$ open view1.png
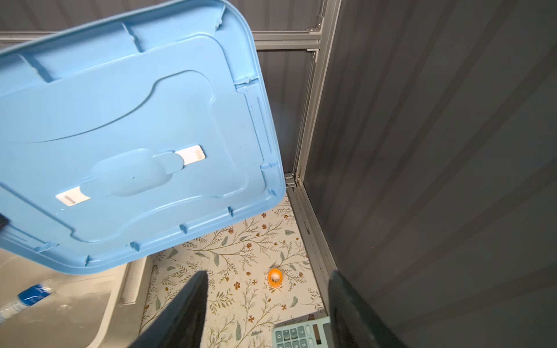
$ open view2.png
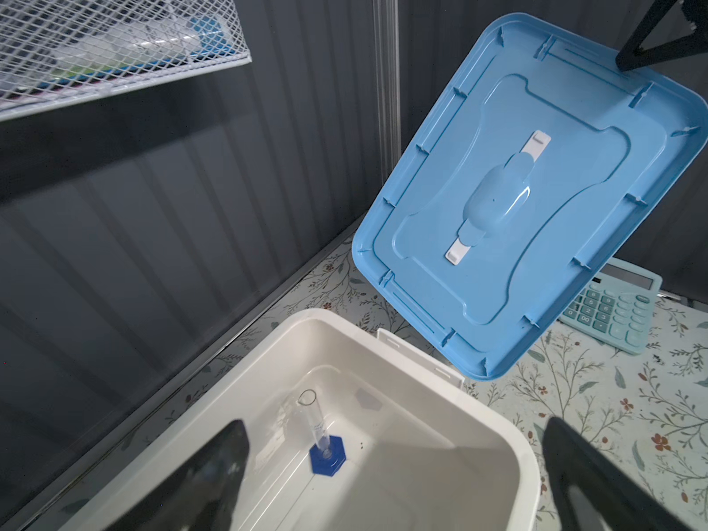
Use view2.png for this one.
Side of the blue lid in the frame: right.
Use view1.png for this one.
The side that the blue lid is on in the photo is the left.
